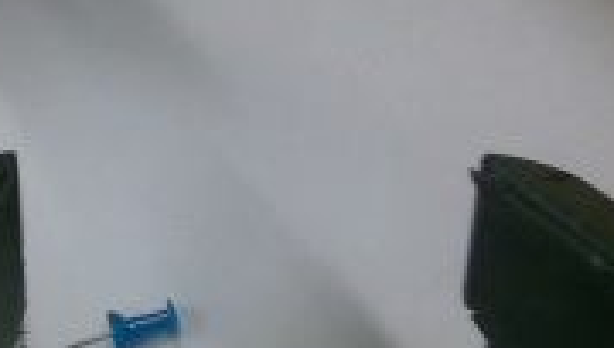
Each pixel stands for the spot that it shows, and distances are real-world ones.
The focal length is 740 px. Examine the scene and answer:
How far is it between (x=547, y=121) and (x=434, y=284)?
1.86 inches

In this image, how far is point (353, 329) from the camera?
0.473 feet

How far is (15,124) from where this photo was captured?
0.173 meters

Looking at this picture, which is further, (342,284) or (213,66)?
(213,66)

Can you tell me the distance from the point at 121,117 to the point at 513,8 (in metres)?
0.098

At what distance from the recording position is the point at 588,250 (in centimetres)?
7.7

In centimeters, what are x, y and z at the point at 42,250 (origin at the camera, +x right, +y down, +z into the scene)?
(-5.7, 1.7, 15.4)

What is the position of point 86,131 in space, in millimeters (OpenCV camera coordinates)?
(-53, -10, 172)

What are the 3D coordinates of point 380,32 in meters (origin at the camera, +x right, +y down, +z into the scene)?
(0.017, -0.035, 0.186)

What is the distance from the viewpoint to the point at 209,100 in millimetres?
176

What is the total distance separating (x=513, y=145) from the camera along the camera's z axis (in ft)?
0.548

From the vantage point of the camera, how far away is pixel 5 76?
7.17 inches

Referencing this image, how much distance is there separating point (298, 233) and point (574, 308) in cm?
8.2

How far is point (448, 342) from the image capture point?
5.62 inches

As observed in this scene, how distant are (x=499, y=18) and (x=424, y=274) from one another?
0.234 ft

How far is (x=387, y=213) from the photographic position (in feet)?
0.518

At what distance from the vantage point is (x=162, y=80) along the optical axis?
0.179 m

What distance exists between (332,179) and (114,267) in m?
0.050

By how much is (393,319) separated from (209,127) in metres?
0.060
